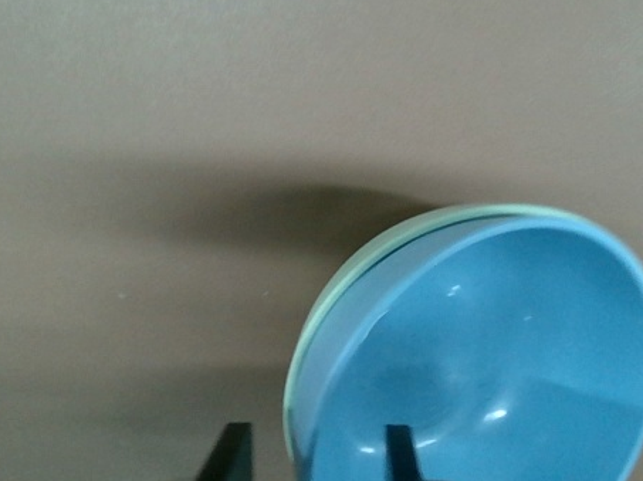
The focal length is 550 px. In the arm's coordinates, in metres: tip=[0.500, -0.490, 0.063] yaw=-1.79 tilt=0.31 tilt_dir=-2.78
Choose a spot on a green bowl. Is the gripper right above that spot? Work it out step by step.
Green bowl: at (307, 339)
Spot straight below the gripper: (317, 456)
Gap right in the picture ≈ 0.000 m
Gap up in the picture ≈ 0.031 m
Picture right, in the arm's axes = (cos(yaw), sin(yaw)) = (cos(-1.79), sin(-1.79)) = (-0.217, -0.976)
Picture up, in the arm's axes = (-sin(yaw), cos(yaw)) = (0.976, -0.217)
Move = gap right × picture right + gap up × picture up = 0.000 × (-0.217, -0.976) + 0.031 × (0.976, -0.217) = (0.030, -0.007) m
Target = tip + move = (0.500, -0.490) + (0.030, -0.007) = (0.530, -0.497) m
Distance to move = √(0.030² + (-0.007)²) = 0.031 m
Lined up (within 0.02 m)? 0.031 ≥ 0.02, so no
